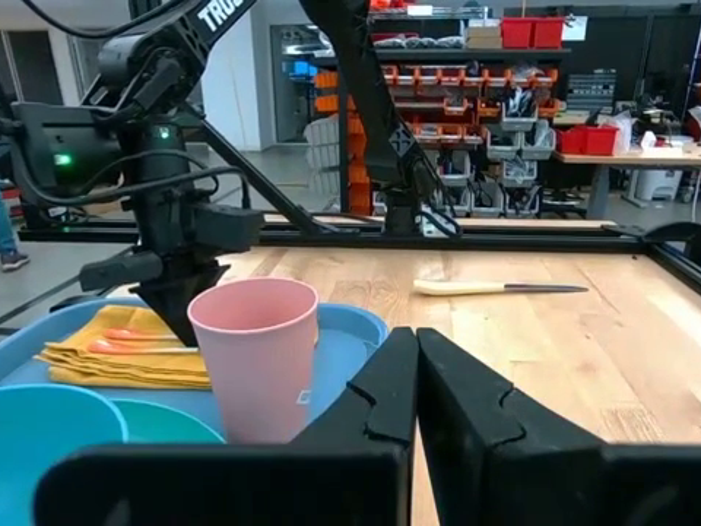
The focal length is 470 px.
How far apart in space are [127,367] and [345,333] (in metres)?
0.20

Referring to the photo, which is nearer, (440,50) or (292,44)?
(440,50)

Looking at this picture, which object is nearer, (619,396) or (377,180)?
(619,396)

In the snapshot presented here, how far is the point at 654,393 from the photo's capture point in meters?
0.38

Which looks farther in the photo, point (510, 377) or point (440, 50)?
point (440, 50)

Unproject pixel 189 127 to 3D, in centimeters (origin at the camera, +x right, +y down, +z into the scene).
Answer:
(-14.3, -12.0, 42.6)

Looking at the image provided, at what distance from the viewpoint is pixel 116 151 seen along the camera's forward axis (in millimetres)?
379

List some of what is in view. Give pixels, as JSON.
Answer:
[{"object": "table", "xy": [510, 366]}]

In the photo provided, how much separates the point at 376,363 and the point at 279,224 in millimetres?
717

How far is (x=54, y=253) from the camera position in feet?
10.59

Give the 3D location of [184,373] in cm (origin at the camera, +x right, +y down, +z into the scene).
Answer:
(-14.4, 9.6, 41.6)

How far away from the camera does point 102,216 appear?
860 millimetres

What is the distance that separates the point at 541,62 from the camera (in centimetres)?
204.2

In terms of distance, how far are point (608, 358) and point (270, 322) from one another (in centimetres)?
31.2

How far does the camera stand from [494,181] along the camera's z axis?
223.3 cm

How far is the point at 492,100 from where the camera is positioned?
2.12 m

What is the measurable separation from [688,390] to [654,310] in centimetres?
15.8

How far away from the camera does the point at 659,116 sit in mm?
2436
